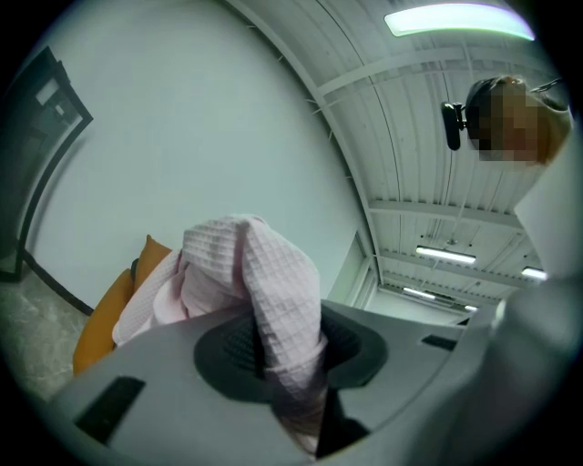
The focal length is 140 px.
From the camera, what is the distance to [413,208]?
65.04 inches

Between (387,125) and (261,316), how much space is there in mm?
1973

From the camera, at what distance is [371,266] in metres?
3.402

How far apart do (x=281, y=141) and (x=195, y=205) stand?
872 mm

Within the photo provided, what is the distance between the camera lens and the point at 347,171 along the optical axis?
1880mm

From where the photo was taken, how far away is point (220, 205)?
2.755 ft

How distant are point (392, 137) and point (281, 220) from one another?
162.6 centimetres

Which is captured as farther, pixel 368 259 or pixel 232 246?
pixel 368 259

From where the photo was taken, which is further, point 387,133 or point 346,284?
point 346,284

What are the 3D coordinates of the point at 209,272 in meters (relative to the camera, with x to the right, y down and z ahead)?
(-0.057, 0.027, 0.084)

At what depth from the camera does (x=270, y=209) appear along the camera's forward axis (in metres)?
1.101

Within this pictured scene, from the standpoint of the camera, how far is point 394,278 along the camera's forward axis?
3.561 meters

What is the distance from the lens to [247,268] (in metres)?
0.073

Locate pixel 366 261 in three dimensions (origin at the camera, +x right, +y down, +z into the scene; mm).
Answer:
(1893, 722, 3190)

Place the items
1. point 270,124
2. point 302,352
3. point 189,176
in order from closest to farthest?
point 302,352, point 189,176, point 270,124

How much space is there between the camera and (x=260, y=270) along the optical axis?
72 mm

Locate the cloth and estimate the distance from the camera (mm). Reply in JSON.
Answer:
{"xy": [265, 273], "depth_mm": 71}

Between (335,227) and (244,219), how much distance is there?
183.6 centimetres
